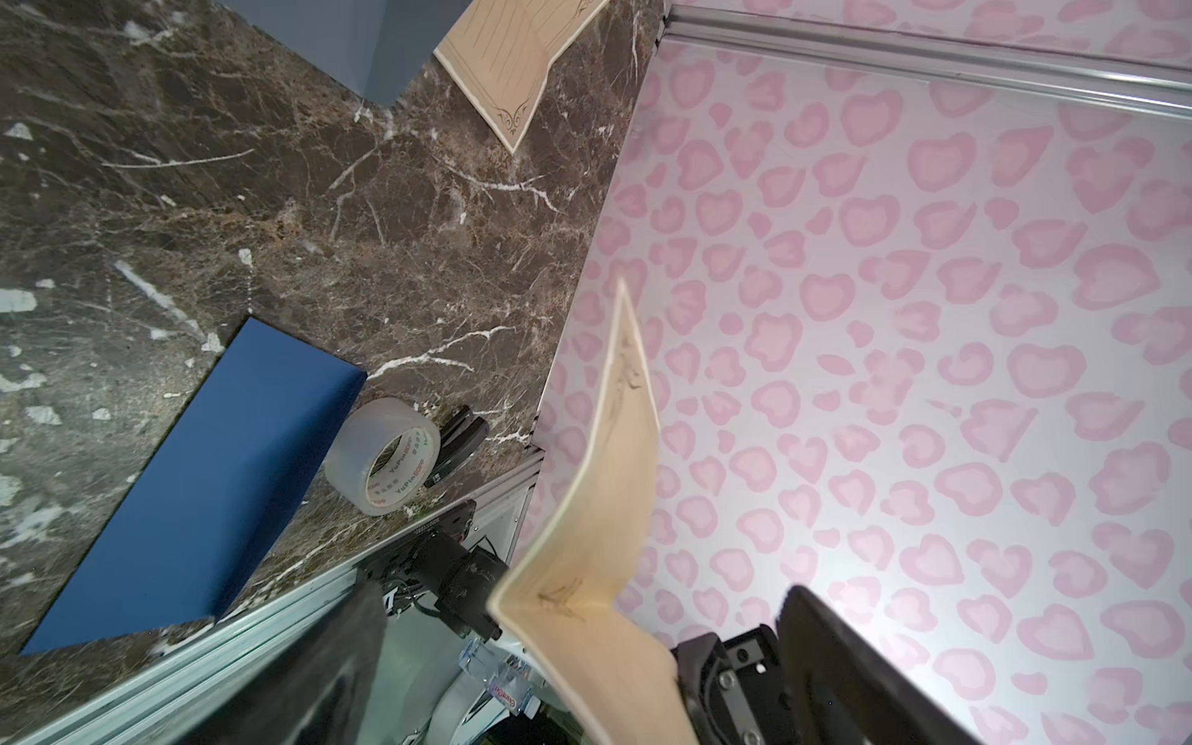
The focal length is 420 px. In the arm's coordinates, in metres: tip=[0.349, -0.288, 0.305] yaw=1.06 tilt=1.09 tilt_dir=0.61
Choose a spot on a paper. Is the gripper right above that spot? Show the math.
Paper: at (506, 40)
Spot straight below the gripper: (33, 237)
Offset right in the image ≈ 0.333 m
Offset up in the image ≈ 0.005 m
Image right, in the arm's axes = (cos(yaw), sin(yaw)) = (cos(1.06), sin(1.06)) = (0.489, 0.872)
Image up, in the arm's axes = (-sin(yaw), cos(yaw)) = (-0.872, 0.489)
Move = offset right * image right + offset up * image up = 0.333 * (0.489, 0.872) + 0.005 * (-0.872, 0.489) = (0.158, 0.293) m
Goal = tip + move = (0.349, -0.288) + (0.158, 0.293) = (0.507, 0.005) m
Distance to move = sqrt(0.158^2 + 0.293^2) = 0.333 m
Lined up (within 0.02 m)? 0.333 >= 0.02, so no
